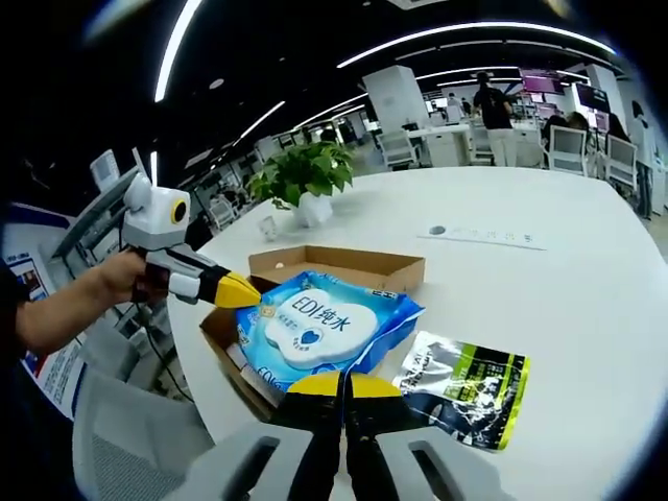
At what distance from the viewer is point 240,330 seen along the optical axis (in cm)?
19.0

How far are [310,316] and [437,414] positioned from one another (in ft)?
0.57

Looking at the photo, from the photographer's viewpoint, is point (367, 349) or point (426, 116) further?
point (426, 116)

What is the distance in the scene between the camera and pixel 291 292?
224 mm

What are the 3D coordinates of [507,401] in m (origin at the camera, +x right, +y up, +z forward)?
(0.177, -0.144, 0.156)

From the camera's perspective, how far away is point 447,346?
0.25 meters

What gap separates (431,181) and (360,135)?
5.50 meters

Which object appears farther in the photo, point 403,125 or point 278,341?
point 403,125

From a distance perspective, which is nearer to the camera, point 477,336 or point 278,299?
point 278,299

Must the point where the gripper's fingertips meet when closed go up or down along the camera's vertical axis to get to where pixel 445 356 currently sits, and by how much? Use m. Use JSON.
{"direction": "down", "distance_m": 0.054}

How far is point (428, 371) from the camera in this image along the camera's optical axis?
23.3 cm

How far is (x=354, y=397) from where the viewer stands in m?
0.08

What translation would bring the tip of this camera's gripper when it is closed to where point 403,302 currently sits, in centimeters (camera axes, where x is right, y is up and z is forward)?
(2.9, 3.2, 1.7)

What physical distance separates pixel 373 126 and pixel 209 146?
439.8 cm

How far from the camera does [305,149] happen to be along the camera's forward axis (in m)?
0.63

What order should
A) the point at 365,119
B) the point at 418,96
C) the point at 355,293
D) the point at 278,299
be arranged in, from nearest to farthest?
the point at 355,293 → the point at 278,299 → the point at 418,96 → the point at 365,119

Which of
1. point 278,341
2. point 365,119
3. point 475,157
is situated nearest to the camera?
point 278,341

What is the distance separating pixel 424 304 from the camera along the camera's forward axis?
32.3cm

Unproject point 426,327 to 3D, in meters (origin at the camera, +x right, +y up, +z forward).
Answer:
(0.116, -0.083, 0.288)

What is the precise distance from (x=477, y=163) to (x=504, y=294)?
3.29m

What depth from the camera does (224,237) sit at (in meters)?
1.31

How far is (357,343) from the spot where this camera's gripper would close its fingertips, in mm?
13

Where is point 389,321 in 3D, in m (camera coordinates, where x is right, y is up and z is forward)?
(0.029, -0.033, 0.132)

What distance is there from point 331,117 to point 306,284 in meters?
6.35

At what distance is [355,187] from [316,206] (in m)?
0.38

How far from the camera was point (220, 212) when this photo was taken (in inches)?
168.59

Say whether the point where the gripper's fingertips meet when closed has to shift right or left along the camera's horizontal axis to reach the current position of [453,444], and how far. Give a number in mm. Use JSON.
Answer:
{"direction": "right", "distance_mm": 22}
